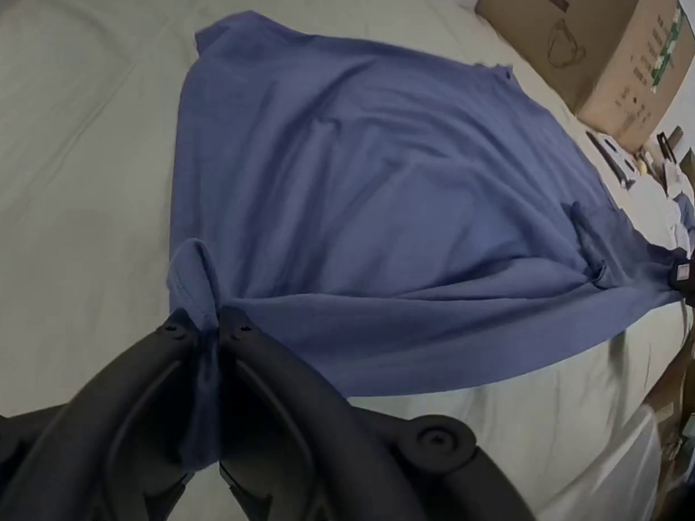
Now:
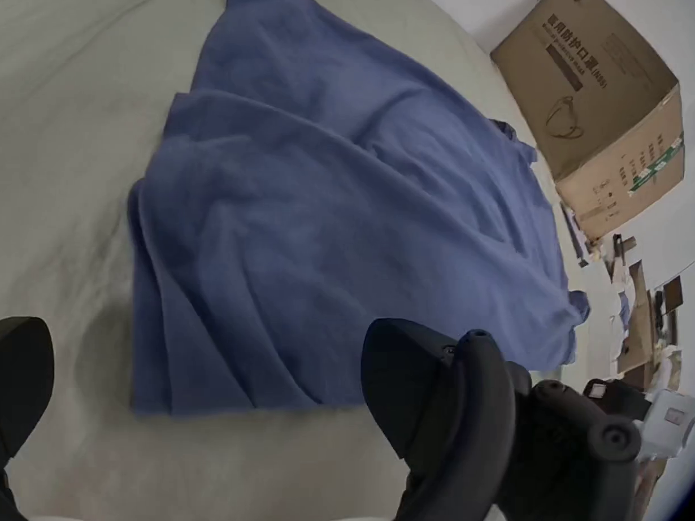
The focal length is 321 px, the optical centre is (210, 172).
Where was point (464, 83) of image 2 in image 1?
[441, 52]
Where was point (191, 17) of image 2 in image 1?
[146, 110]
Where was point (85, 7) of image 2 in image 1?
[59, 132]
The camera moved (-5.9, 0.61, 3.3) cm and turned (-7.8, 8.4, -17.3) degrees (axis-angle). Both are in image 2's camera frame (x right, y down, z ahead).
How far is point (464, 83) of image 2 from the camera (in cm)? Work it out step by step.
Match in image 1: (441, 52)
Lens distortion: too large to triangulate
Depth ≈ 43.2 cm
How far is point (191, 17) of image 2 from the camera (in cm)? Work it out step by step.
Match in image 1: (146, 110)
Lens distortion: too large to triangulate
Depth ≈ 23.4 cm
